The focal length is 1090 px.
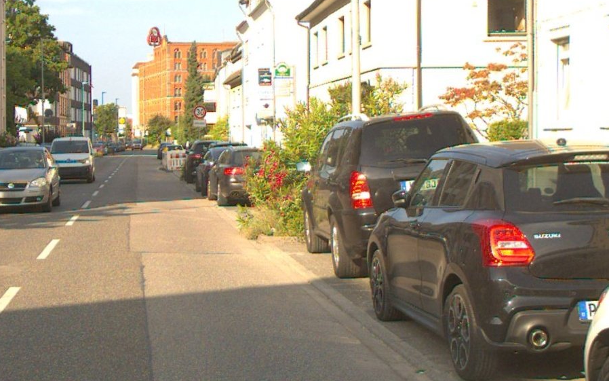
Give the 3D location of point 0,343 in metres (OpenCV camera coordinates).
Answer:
(-2.31, 1.11, 8.19)

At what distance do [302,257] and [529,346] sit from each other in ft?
26.5

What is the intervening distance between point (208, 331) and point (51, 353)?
57.6 inches

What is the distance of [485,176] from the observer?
7.61m

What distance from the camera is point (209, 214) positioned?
2374 cm

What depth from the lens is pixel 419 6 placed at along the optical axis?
1408 inches

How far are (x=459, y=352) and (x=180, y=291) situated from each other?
14.6 ft

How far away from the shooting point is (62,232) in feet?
60.8

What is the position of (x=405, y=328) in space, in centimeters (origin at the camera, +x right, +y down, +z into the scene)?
(82, 108, 924)

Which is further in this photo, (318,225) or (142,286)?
(318,225)

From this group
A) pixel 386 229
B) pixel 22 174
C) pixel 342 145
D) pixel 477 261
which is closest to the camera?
pixel 477 261

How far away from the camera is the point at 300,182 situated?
18.0m

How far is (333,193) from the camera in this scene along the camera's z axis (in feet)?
42.2

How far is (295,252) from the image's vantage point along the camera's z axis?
50.4ft

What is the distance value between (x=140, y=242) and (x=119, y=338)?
8083 mm

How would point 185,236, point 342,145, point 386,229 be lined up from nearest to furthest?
1. point 386,229
2. point 342,145
3. point 185,236

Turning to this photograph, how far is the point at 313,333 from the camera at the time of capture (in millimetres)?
9050

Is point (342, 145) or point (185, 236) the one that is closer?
point (342, 145)

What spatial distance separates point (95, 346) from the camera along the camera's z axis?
8125 millimetres

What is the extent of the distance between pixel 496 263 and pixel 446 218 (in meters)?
0.98

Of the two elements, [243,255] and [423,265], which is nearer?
[423,265]

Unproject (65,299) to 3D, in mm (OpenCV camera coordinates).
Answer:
(-2345, 1018, 10625)

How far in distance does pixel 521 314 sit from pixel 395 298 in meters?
2.60
